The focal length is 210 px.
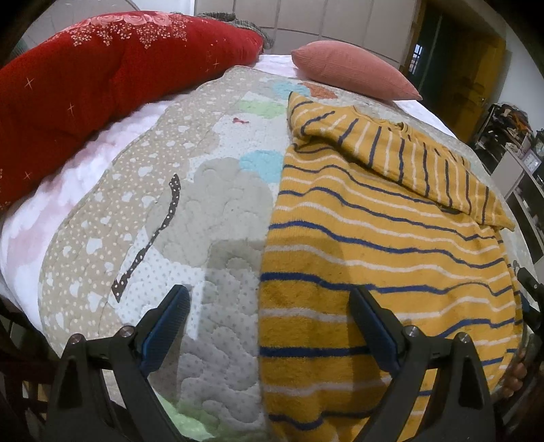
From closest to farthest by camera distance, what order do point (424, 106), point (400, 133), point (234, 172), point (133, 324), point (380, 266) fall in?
point (133, 324) < point (380, 266) < point (234, 172) < point (400, 133) < point (424, 106)

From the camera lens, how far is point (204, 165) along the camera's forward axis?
0.644 ft

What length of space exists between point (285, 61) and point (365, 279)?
1126mm

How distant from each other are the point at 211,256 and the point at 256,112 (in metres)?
0.264

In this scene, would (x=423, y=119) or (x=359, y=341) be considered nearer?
(x=359, y=341)

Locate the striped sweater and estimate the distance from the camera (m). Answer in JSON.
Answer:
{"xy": [367, 258], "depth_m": 0.138}

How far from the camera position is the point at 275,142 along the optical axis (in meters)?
0.243

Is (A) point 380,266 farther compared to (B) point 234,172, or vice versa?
(B) point 234,172

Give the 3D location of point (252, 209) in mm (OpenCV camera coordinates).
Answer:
(-14, -15, 167)

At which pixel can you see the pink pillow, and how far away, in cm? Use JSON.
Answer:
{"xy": [354, 71], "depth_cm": 43.8}

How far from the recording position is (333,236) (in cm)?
14.0

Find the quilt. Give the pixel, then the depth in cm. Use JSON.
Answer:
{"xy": [218, 211], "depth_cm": 16.0}

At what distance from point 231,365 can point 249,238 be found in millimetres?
86

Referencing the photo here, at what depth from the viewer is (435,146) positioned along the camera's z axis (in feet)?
1.038

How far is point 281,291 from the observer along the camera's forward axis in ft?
0.358

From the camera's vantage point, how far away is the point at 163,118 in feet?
0.832

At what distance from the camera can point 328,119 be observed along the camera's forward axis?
254mm

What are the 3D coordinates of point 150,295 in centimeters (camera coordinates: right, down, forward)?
(-7.3, 4.2, 10.9)

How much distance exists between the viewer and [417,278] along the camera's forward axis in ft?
0.408

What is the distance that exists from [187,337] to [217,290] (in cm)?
3.4
